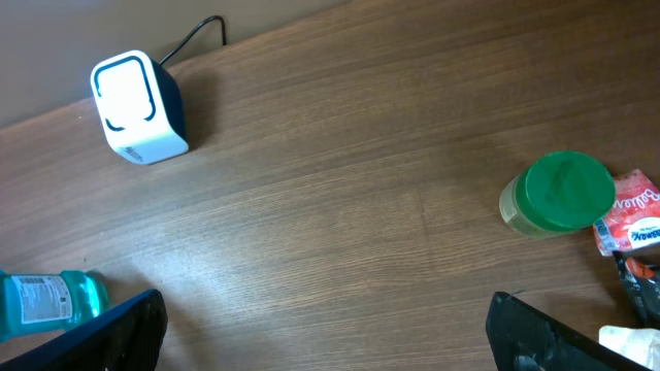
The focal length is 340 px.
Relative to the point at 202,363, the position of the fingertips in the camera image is higher.
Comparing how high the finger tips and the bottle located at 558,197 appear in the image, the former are lower.
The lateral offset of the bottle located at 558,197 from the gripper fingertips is 19.0 cm to the right.
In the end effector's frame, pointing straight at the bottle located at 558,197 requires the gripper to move down.
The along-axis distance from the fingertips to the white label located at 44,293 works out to 21.6 cm.
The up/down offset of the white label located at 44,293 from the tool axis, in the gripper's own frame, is 19.6 cm down.
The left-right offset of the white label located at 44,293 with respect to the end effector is 32.1 cm to the left.
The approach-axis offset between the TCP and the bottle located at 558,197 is 17.4 cm.
